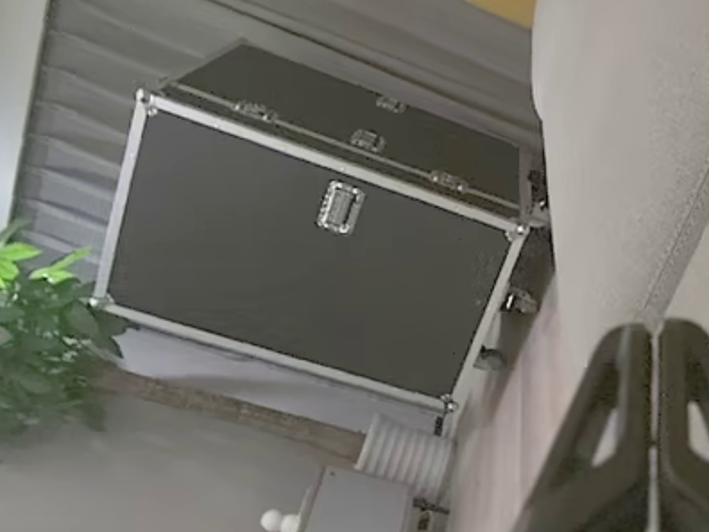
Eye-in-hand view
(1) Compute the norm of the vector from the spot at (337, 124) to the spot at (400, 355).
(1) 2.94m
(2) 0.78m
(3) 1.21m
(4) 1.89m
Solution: 2
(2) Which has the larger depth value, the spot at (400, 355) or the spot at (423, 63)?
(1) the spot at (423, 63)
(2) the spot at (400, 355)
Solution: 1
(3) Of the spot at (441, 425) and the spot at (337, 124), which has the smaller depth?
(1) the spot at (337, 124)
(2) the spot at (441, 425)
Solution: 1
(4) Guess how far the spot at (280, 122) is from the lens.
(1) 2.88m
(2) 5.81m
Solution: 1
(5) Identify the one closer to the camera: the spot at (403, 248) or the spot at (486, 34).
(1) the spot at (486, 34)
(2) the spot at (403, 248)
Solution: 2
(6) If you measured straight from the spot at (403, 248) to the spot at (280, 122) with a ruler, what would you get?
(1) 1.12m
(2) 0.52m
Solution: 2
